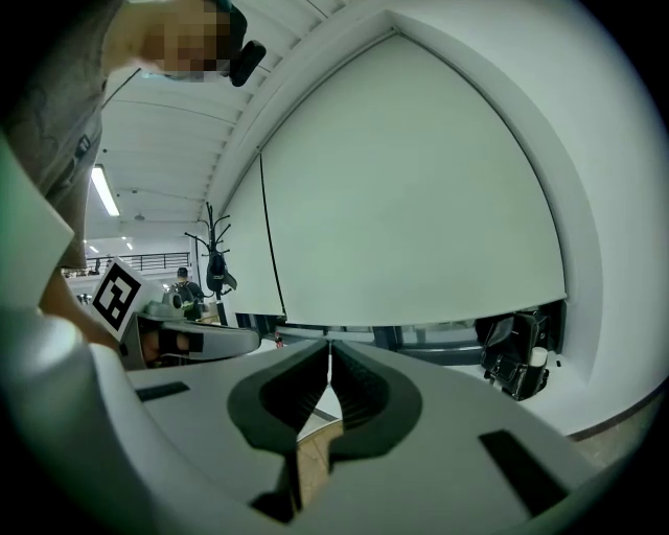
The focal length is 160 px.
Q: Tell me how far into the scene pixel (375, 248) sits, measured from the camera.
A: 752 mm.
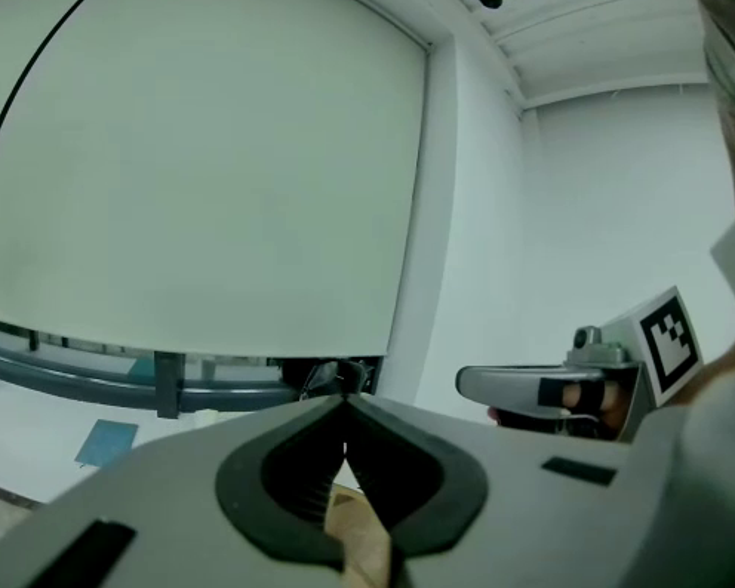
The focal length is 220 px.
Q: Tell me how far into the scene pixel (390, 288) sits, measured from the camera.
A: 994 mm.
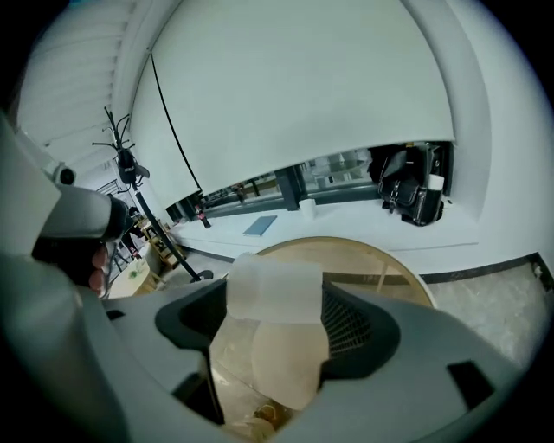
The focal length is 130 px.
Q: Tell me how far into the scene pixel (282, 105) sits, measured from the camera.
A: 487 mm.
